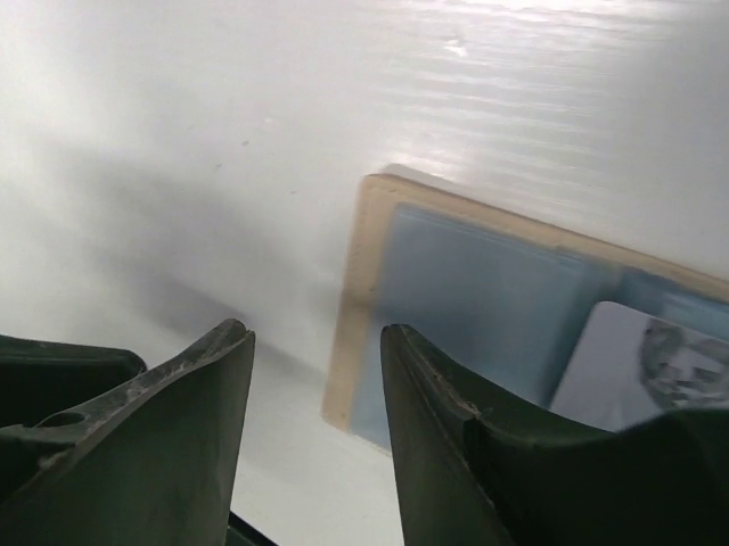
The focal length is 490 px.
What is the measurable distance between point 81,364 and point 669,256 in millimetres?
175

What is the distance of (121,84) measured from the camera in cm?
19.8

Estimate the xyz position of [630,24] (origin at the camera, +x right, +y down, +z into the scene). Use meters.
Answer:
(0.059, -0.056, 0.114)

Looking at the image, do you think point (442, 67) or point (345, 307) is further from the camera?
point (345, 307)

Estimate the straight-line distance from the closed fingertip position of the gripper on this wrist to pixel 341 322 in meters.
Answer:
0.035

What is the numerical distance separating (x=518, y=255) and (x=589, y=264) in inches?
0.71

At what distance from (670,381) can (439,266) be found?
0.067 metres

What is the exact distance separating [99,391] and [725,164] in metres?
0.191

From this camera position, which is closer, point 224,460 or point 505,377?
point 224,460

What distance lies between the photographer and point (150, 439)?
0.063 m

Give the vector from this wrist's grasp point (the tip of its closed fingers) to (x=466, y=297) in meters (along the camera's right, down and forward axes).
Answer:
(0.046, -0.010, 0.006)

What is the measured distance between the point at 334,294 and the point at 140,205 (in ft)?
0.350

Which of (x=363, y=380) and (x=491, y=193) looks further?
(x=363, y=380)

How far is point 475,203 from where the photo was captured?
0.471 feet

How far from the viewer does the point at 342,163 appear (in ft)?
0.527

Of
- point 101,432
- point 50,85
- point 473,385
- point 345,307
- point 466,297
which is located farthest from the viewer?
point 50,85

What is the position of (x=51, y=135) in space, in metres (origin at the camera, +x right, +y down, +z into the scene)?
(-0.158, -0.070, 0.234)

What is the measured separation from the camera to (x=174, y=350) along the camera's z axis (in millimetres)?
246

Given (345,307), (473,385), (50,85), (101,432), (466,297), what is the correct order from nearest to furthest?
(101,432), (473,385), (466,297), (345,307), (50,85)

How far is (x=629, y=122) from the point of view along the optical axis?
0.120 meters

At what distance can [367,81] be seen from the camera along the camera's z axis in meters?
0.147

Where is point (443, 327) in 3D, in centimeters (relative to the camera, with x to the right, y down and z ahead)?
(2.5, 1.7, 16.2)

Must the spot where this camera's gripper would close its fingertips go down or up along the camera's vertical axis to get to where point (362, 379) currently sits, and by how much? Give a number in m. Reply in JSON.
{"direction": "down", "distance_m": 0.023}

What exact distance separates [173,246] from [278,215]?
2.60 inches

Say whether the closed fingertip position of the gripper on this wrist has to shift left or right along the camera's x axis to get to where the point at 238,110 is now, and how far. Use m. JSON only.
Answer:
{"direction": "left", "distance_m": 0.030}

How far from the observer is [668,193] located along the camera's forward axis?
122 mm

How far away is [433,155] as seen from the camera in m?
0.145
